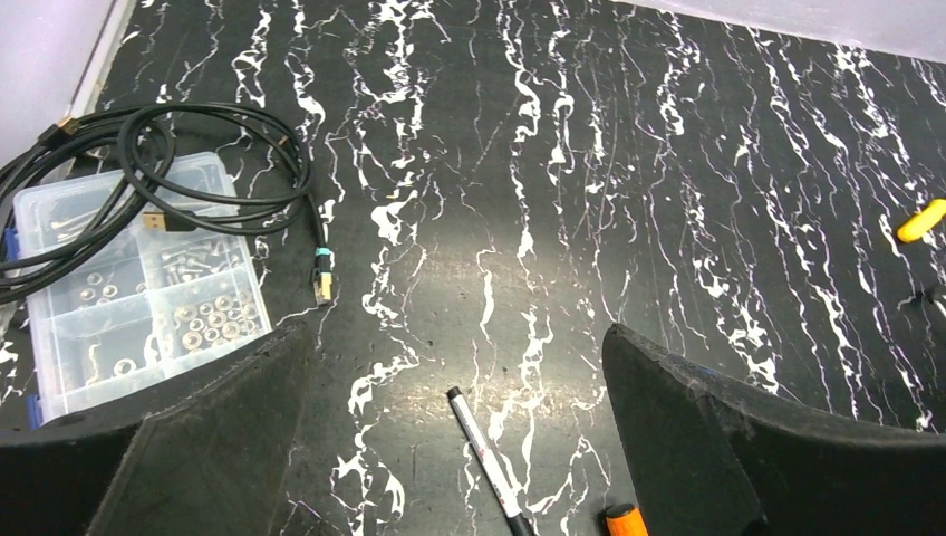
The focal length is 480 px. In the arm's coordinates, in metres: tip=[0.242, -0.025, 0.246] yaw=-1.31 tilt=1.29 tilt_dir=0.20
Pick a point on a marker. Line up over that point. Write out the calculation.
Marker: pixel (494, 474)
Where the gripper would land: (397, 419)
Gap right in the image: about 0.072 m
Gap up in the image: about -0.038 m
Image right, in the arm's axes = (cos(yaw), sin(yaw)) = (cos(-1.31), sin(-1.31)) = (0.258, -0.966)
Image up, in the arm's axes = (-sin(yaw), cos(yaw)) = (0.966, 0.258)
Move = gap right * image right + gap up * image up = 0.072 * (0.258, -0.966) + (-0.038) * (0.966, 0.258) = (-0.018, -0.079) m
Goal = tip + move = (0.242, -0.025) + (-0.018, -0.079) = (0.224, -0.104) m
Distance to move = sqrt((-0.018)^2 + (-0.079)^2) = 0.081 m
Lined up to begin with (within 0.02 m)? 0.081 >= 0.02, so no
